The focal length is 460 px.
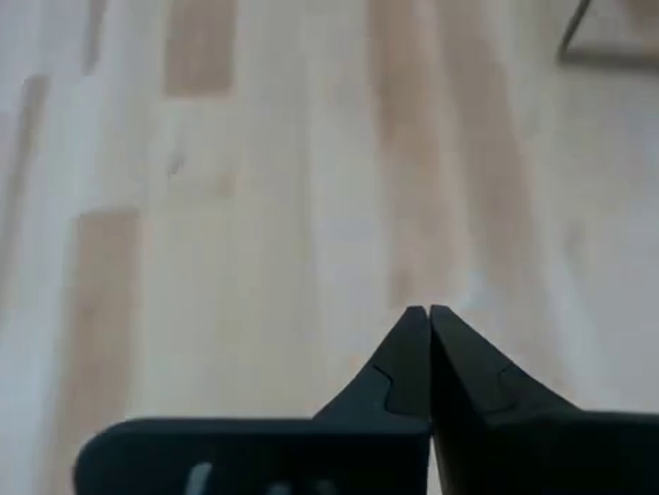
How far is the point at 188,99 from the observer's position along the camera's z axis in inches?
11.90

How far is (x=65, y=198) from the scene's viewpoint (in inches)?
11.16

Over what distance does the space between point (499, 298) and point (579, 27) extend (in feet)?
0.672

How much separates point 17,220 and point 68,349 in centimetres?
8.7

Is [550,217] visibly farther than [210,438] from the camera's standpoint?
Yes

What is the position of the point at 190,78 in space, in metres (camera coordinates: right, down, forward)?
(-0.089, -0.110, 0.309)

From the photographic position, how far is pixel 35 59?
0.326m

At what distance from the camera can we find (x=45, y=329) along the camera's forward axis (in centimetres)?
25.4

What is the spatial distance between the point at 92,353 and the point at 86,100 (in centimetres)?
16.4

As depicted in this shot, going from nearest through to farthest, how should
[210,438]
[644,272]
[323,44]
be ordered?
[210,438] → [644,272] → [323,44]

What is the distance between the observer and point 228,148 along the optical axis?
11.25 inches

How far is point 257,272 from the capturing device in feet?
0.832

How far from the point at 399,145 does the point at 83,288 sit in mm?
193

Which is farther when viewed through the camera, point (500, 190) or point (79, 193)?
point (79, 193)

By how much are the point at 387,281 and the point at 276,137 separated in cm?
11.4

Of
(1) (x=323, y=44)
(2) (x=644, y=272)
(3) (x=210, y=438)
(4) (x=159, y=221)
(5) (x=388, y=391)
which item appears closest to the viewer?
(3) (x=210, y=438)

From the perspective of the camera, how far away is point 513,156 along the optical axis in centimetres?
26.4

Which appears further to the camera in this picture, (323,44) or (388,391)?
(323,44)

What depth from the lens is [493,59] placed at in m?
0.292

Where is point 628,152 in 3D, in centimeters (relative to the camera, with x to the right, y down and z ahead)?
(18.0, -5.7, 25.7)

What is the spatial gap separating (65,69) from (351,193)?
21.2 cm

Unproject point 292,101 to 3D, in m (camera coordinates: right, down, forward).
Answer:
(-0.022, -0.092, 0.294)

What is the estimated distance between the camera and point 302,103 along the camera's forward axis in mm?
293
